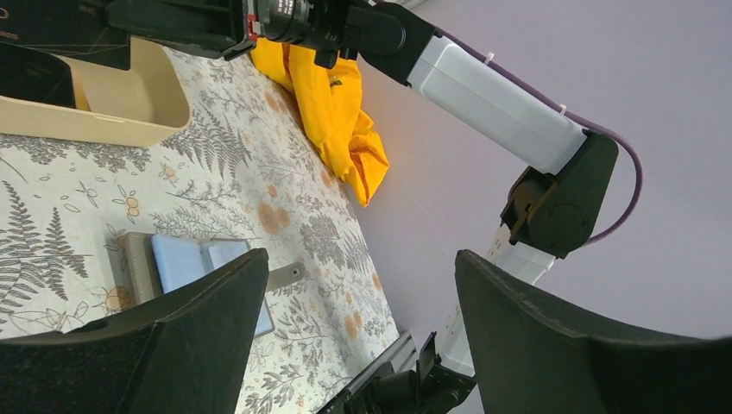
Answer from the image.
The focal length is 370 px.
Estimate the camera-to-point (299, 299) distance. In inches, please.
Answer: Point (299, 299) sits about 18 inches away.
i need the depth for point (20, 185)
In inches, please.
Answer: It's 9 inches away.
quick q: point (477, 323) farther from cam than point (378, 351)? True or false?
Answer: false
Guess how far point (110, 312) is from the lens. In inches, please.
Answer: Roughly 10 inches.
